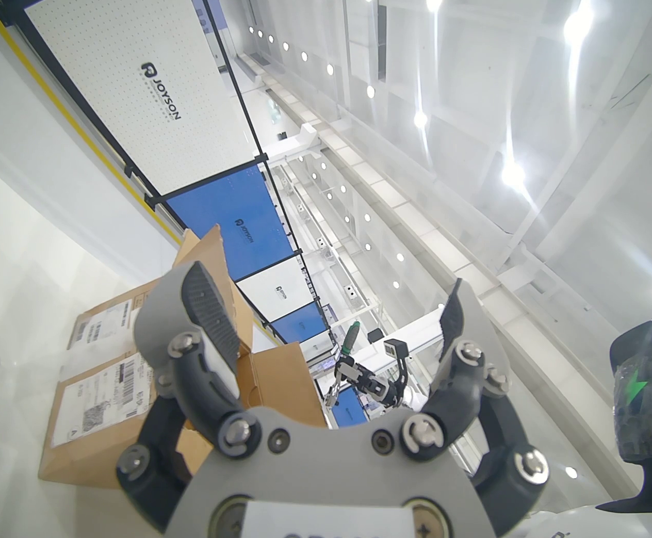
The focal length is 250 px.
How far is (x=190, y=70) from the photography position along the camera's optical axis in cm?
173.9

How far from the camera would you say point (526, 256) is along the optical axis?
4.053 m

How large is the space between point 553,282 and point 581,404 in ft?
6.578

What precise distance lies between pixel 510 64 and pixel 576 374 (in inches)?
196.37

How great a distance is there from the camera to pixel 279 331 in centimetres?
494.6

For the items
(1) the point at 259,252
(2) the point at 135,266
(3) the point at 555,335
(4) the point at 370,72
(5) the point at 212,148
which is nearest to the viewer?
(2) the point at 135,266

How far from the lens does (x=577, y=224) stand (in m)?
3.188

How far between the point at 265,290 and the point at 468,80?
472.6 centimetres

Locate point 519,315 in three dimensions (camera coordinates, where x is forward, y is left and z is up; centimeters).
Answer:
(435.2, -355.8, -87.1)

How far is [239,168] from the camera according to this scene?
7.926ft

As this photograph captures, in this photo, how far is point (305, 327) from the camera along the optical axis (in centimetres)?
525.0

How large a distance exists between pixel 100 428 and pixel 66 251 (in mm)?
357

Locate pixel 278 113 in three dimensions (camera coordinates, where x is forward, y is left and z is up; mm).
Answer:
(8027, 1588, 5159)

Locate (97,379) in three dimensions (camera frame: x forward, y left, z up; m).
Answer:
(0.249, 0.242, -0.117)

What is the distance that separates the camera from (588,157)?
2798 millimetres

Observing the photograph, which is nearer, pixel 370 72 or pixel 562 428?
pixel 562 428

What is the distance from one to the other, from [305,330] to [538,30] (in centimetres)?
602.5

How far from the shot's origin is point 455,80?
3.894m

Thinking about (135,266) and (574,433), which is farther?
(574,433)

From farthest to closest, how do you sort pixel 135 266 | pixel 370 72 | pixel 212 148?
pixel 370 72
pixel 212 148
pixel 135 266

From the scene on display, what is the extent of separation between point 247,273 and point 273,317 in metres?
1.367

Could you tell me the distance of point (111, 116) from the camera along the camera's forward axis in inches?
68.57

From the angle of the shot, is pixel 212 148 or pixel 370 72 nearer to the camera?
pixel 212 148
